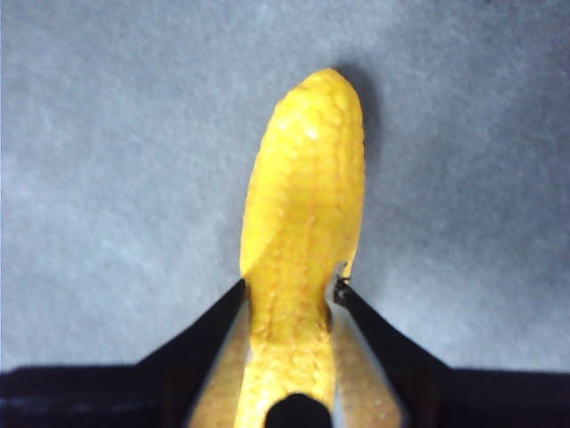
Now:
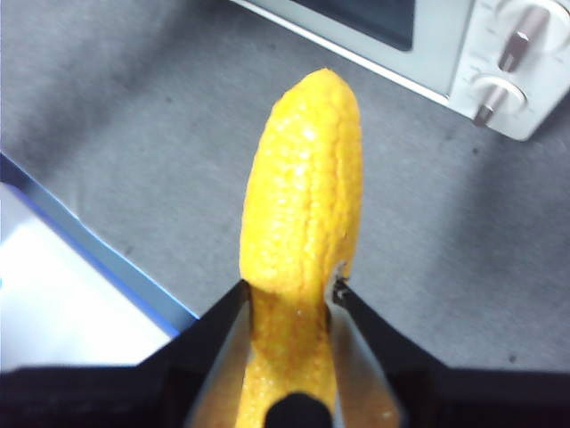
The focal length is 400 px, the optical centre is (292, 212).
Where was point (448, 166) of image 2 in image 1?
[430, 42]
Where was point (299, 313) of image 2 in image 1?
moved
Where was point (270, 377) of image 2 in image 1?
moved
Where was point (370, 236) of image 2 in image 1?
hidden
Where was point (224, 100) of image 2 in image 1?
out of view
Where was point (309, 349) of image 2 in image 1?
moved
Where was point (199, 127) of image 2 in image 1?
out of view
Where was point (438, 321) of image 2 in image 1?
hidden
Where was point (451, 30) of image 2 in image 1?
out of view
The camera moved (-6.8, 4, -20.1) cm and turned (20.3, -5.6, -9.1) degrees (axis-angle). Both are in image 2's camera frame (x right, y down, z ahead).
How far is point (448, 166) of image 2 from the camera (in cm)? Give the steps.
Same point in image 1: (430, 42)
Lens distortion: small
With the camera's turn undone = (430, 42) rotated by (-20.3, 5.6, 9.1) degrees = (477, 215)
Parallax in y = 215 − 166 = 49 px
Pixels from centre = 215 − 212 = 3 px
Depth = (focal length × move down − pixels from centre × move ahead) / parallax = (400 × 4 − 3 × (-20.1)) / 49 = (1600 − (-60.3)) / 49 = 1660.3 / 49 = 33.9 cm
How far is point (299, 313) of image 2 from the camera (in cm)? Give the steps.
Same point in image 1: it moved, so can't triangulate
Estimated depth ≈ 11.7 cm
